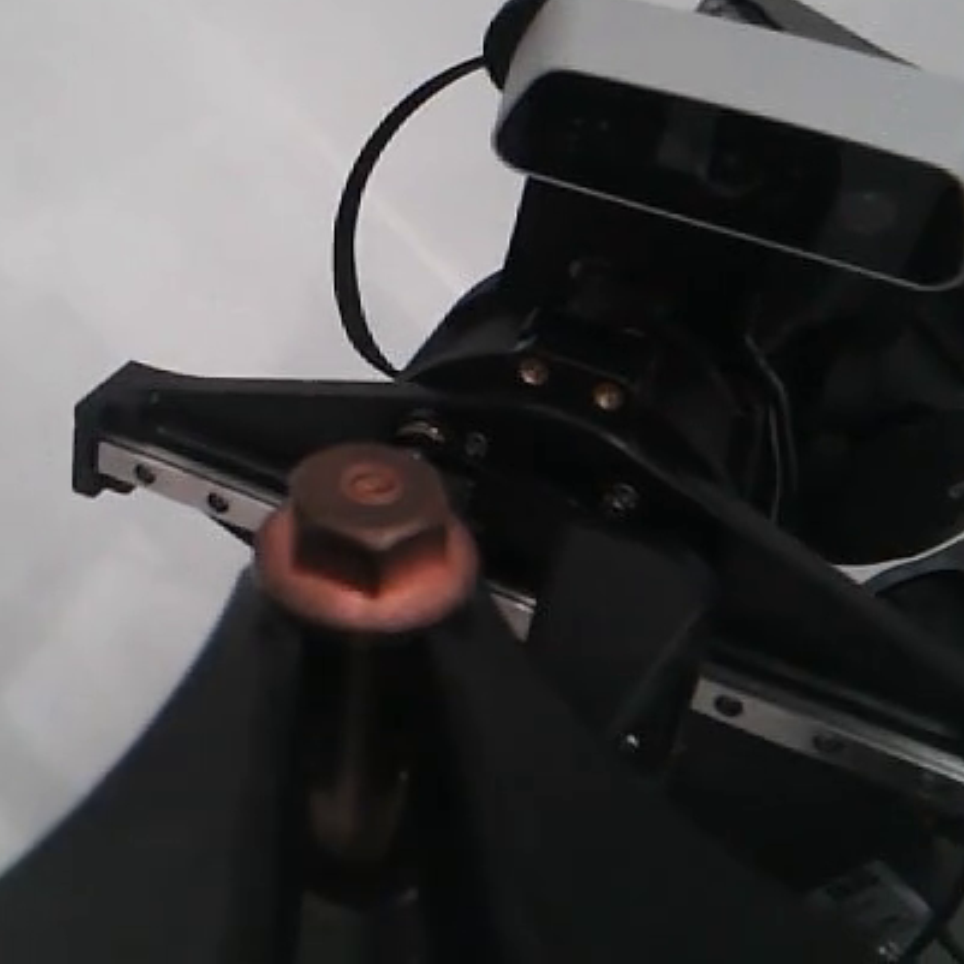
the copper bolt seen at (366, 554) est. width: 19 mm
